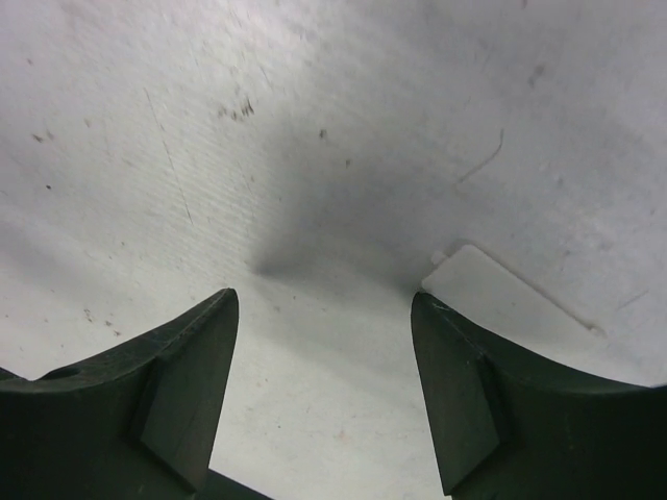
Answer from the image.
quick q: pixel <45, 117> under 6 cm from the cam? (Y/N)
N.

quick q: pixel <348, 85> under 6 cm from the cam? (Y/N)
N.

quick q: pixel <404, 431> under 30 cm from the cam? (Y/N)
Y.

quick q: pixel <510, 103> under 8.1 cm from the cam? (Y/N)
N.

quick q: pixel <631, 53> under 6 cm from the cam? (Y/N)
N.

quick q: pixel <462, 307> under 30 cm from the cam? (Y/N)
Y.

